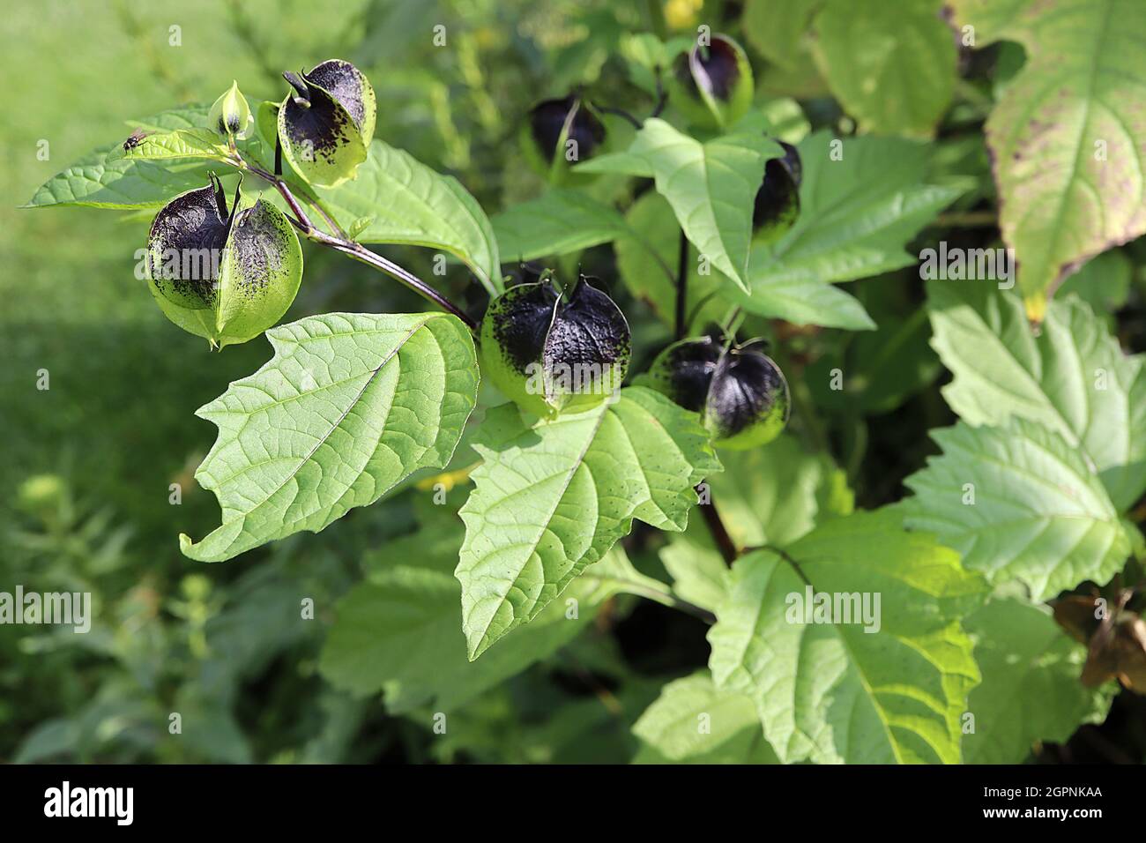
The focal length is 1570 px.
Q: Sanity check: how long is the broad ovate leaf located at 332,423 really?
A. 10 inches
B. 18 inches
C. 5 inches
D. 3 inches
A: D
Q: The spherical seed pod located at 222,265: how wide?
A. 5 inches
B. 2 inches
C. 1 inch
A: C
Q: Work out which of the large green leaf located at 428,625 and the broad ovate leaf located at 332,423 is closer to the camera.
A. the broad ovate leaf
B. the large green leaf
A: A
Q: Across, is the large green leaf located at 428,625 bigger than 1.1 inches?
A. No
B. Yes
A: B
